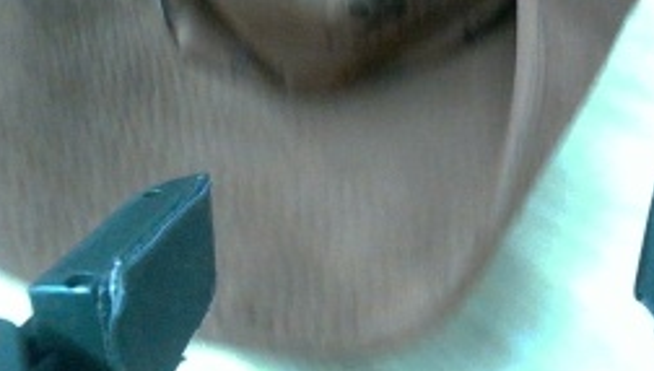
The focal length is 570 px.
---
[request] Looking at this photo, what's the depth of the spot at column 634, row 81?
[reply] 31.6 cm
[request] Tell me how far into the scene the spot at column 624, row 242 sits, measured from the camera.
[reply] 24.4 cm
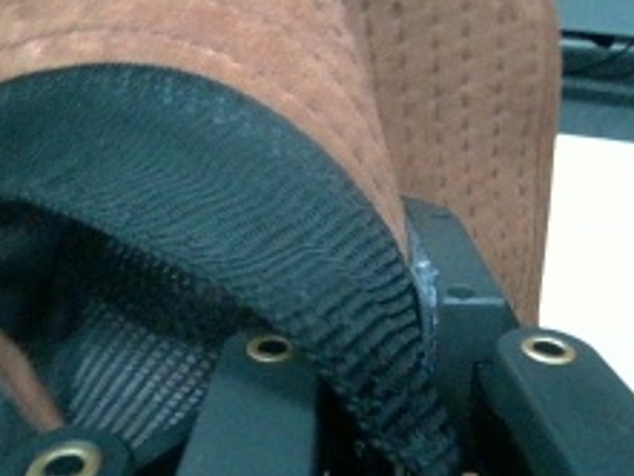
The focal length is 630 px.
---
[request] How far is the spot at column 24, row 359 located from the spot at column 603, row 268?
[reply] 38.4 cm
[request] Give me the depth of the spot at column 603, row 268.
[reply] 41.4 cm
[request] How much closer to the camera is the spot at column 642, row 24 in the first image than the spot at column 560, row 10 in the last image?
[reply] 126.1 cm
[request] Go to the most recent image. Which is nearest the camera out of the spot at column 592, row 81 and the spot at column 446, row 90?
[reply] the spot at column 446, row 90
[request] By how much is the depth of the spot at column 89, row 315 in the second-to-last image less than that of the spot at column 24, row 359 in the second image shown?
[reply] 5.2 cm
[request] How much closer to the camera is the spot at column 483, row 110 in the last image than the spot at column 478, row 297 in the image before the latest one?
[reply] 9.7 cm
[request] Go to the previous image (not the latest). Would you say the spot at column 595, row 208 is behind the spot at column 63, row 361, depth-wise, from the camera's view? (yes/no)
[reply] yes
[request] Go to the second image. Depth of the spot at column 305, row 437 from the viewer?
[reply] 6.0 cm
